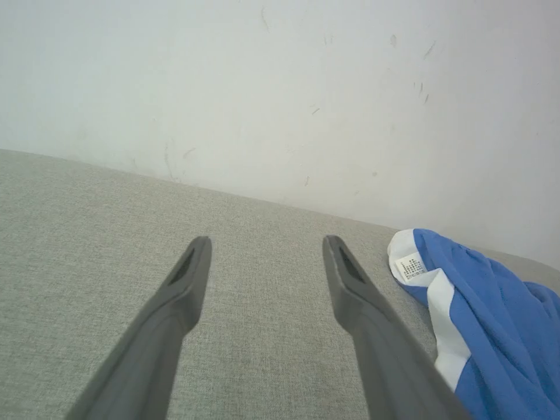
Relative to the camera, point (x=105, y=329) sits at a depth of 0.185 m.
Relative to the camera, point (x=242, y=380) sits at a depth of 0.181 m.
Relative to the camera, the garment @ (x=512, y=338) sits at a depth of 0.228 m.
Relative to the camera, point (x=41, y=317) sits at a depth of 0.180 m.
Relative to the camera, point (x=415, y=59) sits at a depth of 0.460 m.
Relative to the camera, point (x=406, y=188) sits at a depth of 0.589 m.
